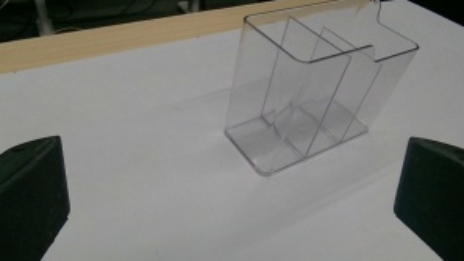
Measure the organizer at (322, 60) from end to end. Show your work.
Real size ≈ 14.6 cm
Endpoints: (228, 108), (400, 34)
Apparent size = √((400 - 228)² + (108 - 34)²) = 187 px
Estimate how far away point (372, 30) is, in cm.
27.7
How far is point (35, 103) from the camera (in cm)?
29.4
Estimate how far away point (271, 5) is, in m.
0.538
